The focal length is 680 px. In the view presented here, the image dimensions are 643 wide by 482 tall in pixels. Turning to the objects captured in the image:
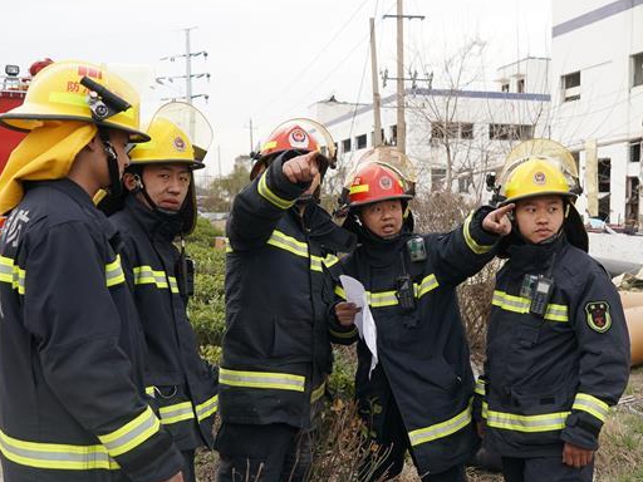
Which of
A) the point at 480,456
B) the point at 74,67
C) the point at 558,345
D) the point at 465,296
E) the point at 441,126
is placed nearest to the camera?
the point at 74,67

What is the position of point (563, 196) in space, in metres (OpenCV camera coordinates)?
(0.99, -0.18, 2.68)

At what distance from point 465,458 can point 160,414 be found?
1.26 meters

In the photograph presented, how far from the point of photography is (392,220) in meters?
2.94

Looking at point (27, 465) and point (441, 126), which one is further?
point (441, 126)

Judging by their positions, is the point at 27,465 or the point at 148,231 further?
the point at 148,231

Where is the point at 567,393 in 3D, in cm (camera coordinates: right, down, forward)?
(95, 59, 254)

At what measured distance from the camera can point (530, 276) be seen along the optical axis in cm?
268

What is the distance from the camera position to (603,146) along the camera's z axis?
2211 cm

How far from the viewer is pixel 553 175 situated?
2.68 metres

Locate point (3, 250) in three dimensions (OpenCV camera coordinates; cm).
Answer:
(-83, 3, 194)

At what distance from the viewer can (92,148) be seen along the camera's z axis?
2.17m

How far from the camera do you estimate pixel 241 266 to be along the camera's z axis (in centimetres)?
281

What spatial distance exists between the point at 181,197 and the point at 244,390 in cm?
78

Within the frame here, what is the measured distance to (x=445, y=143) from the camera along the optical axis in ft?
23.5

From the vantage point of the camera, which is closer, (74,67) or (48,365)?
(48,365)

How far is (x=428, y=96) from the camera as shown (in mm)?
8593

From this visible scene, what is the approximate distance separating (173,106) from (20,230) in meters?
1.27

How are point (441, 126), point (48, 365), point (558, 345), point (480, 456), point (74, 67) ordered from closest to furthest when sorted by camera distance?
point (48, 365) → point (74, 67) → point (558, 345) → point (480, 456) → point (441, 126)

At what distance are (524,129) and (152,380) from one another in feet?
26.3

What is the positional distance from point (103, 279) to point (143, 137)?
605mm

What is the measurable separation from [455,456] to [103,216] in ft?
5.46

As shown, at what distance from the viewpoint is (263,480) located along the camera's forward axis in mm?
2673
